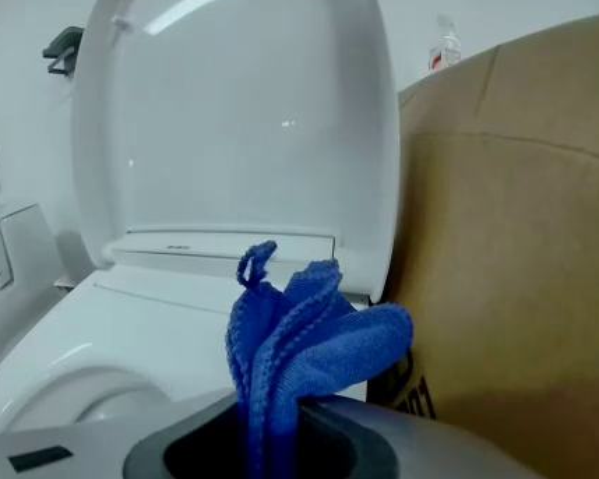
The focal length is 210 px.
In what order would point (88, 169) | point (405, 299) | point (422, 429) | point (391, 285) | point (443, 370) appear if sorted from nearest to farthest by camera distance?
point (422, 429) → point (443, 370) → point (405, 299) → point (391, 285) → point (88, 169)

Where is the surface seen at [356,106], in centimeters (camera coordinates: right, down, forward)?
(5.3, -12.1, 18.1)

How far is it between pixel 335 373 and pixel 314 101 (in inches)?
8.58

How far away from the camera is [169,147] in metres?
0.226

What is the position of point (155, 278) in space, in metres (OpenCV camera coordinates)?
(-0.169, 0.041, 0.208)

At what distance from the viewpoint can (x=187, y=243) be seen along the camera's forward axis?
0.711 ft

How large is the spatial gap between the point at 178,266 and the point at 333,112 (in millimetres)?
225

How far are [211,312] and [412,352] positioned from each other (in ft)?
0.557

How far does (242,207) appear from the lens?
0.737ft

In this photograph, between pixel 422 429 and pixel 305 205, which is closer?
pixel 422 429

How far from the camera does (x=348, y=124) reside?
0.186 m

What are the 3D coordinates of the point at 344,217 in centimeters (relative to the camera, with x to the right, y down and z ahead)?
(4.2, -2.1, 20.2)

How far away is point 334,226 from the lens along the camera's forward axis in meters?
0.206

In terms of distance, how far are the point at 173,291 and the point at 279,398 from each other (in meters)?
0.175

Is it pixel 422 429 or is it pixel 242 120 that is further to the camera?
pixel 242 120

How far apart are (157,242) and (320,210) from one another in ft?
0.656

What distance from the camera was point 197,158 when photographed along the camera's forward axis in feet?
0.731

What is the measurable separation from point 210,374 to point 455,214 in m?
0.193

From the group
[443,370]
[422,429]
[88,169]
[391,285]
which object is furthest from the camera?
[88,169]

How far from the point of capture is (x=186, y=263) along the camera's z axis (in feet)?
0.685

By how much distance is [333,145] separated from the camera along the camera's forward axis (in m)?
0.194

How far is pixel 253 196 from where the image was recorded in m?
0.220
